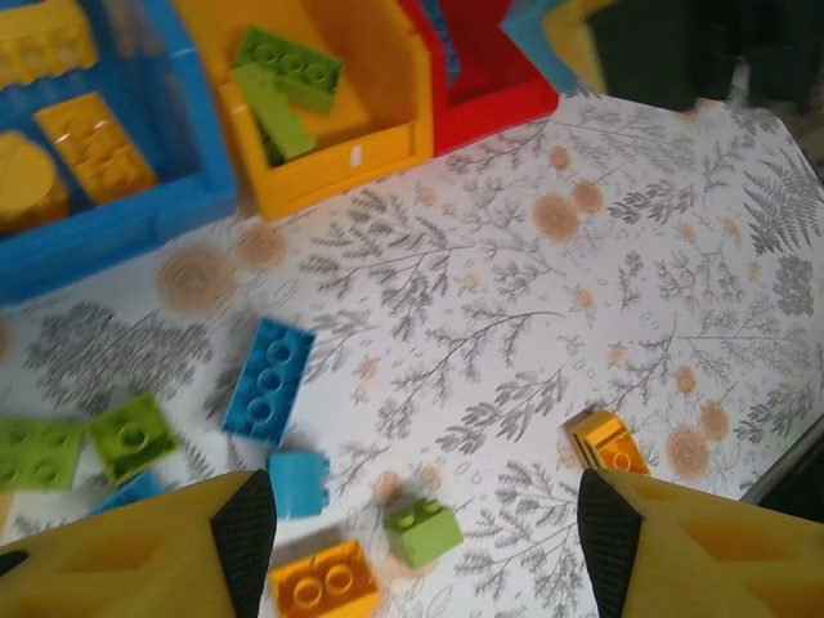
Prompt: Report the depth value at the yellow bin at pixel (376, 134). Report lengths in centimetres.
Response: 29.8 cm.

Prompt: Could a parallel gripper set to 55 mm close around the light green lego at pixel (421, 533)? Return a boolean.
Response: True

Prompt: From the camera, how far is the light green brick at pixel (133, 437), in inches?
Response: 9.4 in.

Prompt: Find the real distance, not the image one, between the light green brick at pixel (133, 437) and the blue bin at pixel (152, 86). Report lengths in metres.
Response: 0.170 m.

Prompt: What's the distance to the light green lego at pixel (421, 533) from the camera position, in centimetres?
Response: 25.9 cm.

